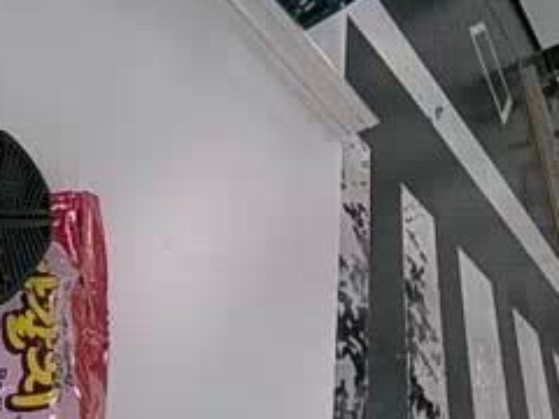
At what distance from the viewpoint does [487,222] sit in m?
3.990

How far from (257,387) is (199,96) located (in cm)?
21.7

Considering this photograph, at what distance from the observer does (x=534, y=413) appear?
3547 millimetres

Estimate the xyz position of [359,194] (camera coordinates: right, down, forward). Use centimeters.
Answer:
(35.5, -6.8, 237.5)

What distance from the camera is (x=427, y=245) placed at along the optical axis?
112.83 inches

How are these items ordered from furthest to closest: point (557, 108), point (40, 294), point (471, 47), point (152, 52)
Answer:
1. point (557, 108)
2. point (471, 47)
3. point (152, 52)
4. point (40, 294)

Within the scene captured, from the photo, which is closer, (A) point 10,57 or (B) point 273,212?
(A) point 10,57

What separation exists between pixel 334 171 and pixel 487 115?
5.022 meters

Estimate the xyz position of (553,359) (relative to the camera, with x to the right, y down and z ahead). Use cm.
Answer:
(216.0, 120.4, 435.0)

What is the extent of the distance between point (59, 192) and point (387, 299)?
2.146 meters

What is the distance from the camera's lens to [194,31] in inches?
15.84

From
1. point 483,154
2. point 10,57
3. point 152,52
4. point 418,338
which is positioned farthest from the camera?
point 483,154

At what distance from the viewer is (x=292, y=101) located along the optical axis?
498mm

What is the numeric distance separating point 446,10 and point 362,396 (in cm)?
424.2

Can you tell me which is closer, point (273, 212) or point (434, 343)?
point (273, 212)

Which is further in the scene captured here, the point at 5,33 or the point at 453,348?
the point at 453,348

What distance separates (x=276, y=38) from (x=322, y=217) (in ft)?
0.562

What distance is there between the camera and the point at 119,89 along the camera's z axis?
318 millimetres

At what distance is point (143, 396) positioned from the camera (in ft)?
0.881

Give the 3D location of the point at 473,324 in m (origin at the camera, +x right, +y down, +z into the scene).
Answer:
(1.107, 0.668, 3.090)

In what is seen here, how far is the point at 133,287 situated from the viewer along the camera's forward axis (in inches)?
11.17

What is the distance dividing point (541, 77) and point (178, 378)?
8.961 meters

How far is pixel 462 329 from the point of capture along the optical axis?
2.905m
